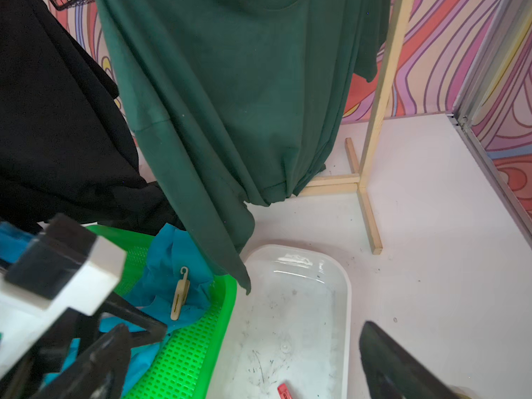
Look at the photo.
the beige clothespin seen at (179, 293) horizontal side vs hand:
left
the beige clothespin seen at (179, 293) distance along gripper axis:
21 cm
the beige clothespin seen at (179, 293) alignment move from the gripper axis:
11 cm left and 21 cm down
